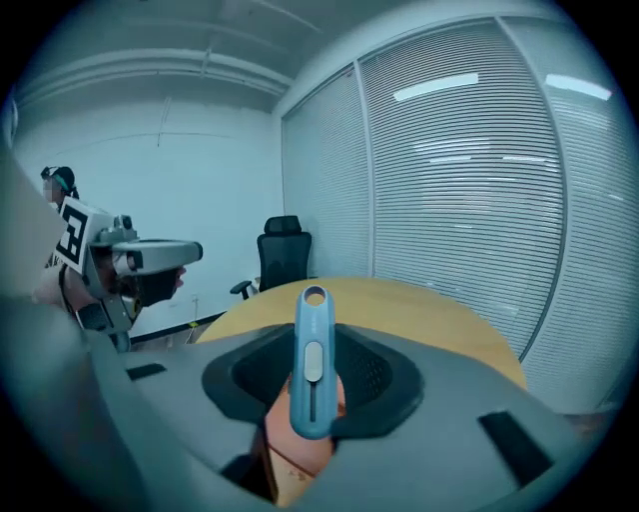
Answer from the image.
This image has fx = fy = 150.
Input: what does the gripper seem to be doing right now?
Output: It seems to be holding up a small blue cutter above a round table.
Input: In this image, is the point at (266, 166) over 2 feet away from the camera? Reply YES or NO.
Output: YES
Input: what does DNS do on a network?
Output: DNS translates domain names into IP addresses.
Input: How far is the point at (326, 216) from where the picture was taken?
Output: About 4.0 feet
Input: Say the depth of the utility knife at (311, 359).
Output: About 0.3 feet
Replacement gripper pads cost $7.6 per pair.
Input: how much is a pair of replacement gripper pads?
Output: A pair of replacement gripper pads costs $7.6.
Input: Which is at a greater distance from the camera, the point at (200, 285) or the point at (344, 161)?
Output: The point at (200, 285)
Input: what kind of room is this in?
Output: An office or meeting room
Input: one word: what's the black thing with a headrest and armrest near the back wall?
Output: Chair
